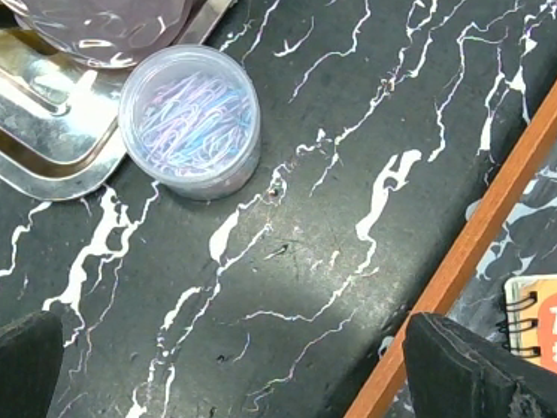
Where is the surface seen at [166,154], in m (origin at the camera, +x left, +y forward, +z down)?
(0.047, 0.247, -0.022)

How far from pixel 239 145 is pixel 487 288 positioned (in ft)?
0.46

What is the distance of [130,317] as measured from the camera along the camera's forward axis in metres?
0.29

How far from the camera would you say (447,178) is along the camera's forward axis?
295 millimetres

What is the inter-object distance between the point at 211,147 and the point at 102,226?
0.09 metres

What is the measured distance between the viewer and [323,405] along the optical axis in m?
0.28

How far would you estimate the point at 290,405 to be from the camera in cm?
28.1

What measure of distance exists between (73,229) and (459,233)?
7.60 inches

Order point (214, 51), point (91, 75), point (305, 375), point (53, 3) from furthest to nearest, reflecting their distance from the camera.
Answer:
point (91, 75) > point (305, 375) > point (214, 51) > point (53, 3)

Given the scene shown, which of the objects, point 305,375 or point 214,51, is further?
point 305,375

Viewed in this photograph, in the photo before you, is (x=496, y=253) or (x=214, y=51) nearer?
(x=214, y=51)

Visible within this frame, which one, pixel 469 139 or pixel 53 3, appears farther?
pixel 469 139

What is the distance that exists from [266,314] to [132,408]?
0.08 m

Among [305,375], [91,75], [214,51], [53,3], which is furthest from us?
[91,75]

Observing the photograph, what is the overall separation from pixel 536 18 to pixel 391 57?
0.07m

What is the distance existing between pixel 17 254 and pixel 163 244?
0.08 meters

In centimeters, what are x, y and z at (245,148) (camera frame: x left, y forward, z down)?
(1.4, 24.6, -2.5)

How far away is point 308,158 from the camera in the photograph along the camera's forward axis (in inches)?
11.75

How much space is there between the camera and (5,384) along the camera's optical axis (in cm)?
11.0

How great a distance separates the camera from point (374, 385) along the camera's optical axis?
255mm

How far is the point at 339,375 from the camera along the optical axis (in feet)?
0.93

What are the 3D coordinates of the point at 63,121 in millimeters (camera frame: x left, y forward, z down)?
(111, 304, -45)

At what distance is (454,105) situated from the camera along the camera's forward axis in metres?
0.30
